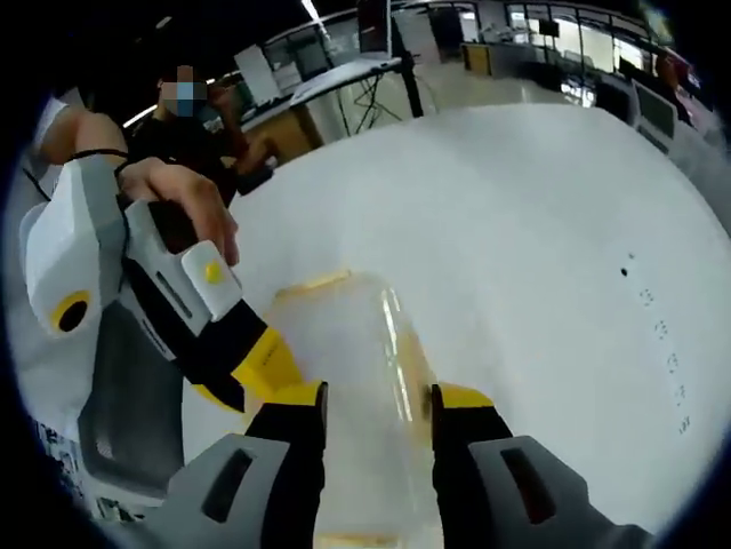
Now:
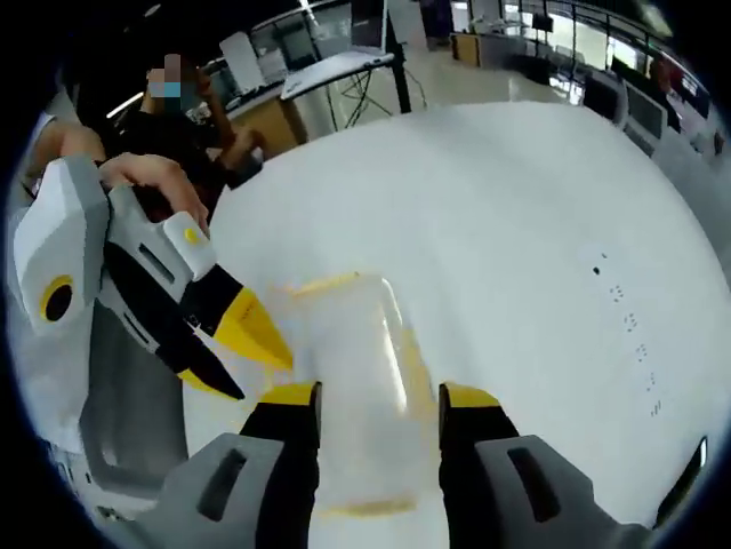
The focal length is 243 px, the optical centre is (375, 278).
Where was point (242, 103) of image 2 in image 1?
[257, 114]
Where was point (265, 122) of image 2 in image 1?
[278, 131]
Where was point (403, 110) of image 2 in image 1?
[415, 114]
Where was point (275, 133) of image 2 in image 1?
[291, 143]
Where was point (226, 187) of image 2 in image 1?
[237, 193]
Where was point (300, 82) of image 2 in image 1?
[311, 88]
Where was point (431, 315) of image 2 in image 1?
[442, 312]
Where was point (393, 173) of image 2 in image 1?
[403, 172]
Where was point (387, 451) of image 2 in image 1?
[392, 458]
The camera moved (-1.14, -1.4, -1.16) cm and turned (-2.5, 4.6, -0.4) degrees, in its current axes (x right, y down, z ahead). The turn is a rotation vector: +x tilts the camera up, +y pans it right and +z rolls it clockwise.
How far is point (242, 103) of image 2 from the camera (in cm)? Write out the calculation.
In image 1: (257, 114)
Lens distortion: too large to triangulate
Estimated depth ≈ 127.5 cm
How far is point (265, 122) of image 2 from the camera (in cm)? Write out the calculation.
In image 1: (278, 131)
Lens distortion: too large to triangulate
Estimated depth ≈ 142.0 cm
